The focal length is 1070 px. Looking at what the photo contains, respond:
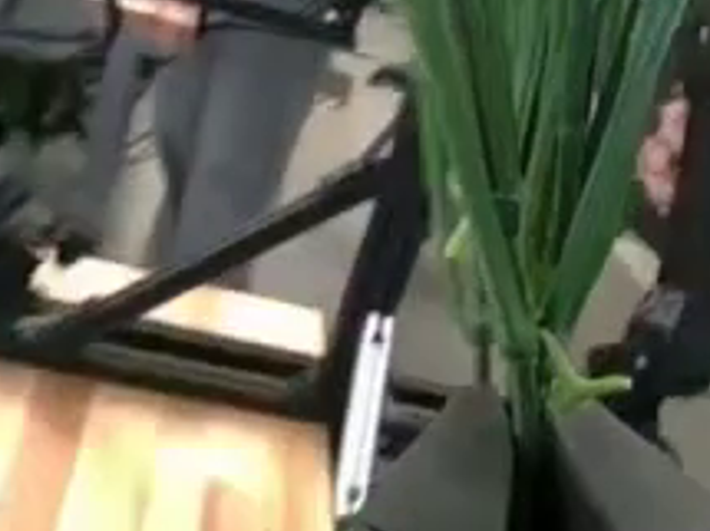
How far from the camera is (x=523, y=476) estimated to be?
89 mm

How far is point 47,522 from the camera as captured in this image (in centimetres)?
70.1

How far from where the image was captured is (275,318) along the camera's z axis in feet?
3.226

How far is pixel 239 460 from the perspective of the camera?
32.06 inches

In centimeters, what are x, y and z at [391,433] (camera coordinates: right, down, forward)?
(3.0, 13.2, 84.3)

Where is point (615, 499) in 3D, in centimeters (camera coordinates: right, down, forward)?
(1.9, 1.7, 7.7)

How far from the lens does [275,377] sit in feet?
2.946

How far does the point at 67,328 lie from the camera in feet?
2.698

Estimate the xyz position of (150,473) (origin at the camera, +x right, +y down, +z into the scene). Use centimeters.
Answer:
(-14.4, 14.8, 77.3)

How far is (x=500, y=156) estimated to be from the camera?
101 millimetres

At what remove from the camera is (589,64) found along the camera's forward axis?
98 millimetres

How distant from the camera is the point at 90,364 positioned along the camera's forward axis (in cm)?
84.1
